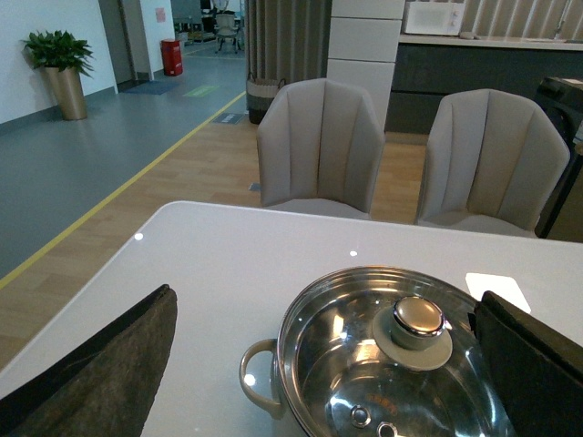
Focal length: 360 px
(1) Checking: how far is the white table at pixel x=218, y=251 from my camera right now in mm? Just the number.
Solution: 723
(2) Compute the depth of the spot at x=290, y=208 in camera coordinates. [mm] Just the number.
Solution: 1479
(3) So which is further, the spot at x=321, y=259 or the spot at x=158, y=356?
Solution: spot at x=321, y=259
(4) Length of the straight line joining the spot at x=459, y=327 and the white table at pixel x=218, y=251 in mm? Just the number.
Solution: 471
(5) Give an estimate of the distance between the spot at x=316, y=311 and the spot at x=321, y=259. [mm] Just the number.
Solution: 322
